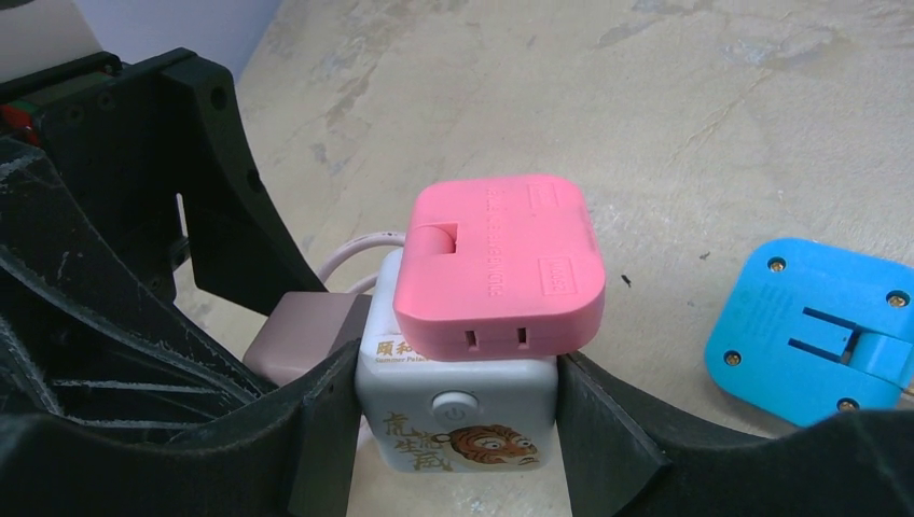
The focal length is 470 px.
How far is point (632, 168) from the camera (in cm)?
24.3
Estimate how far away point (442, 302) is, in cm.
11.6
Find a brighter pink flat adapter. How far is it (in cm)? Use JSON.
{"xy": [496, 269], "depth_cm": 12.1}
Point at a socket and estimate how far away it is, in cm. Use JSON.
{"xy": [458, 415], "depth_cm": 12.6}
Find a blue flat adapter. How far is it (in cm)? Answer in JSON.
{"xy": [819, 323], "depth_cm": 16.2}
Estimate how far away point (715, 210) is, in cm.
21.2
